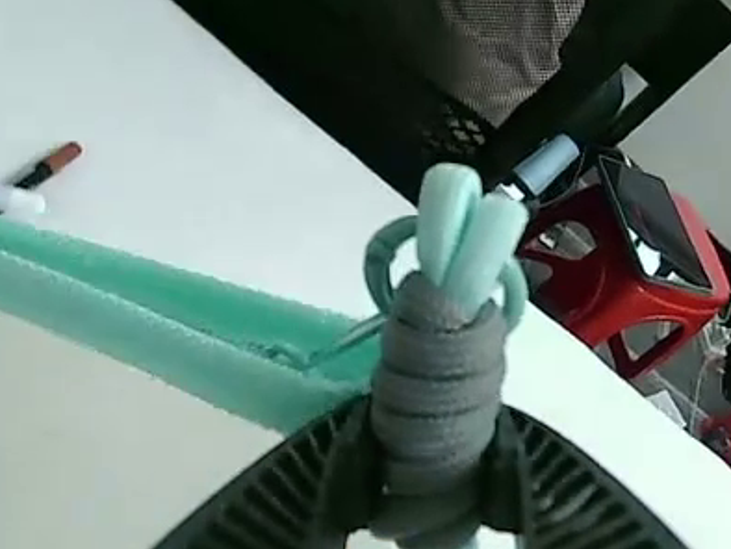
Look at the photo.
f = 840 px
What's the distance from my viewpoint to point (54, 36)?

526 millimeters.

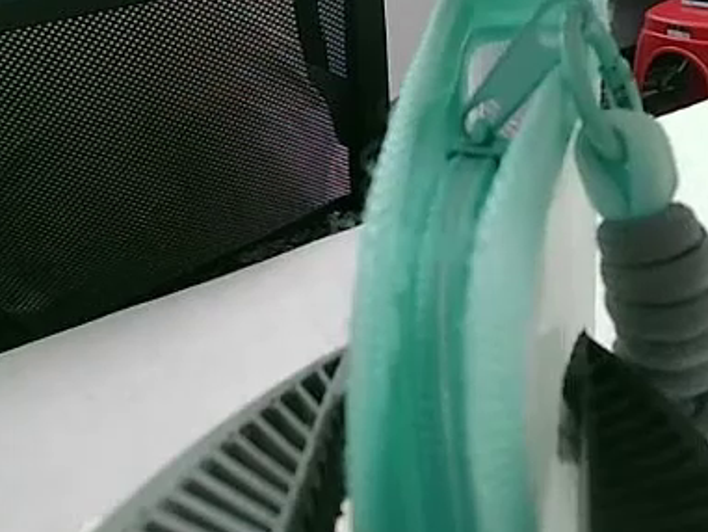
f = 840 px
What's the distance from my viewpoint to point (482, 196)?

100 millimeters.

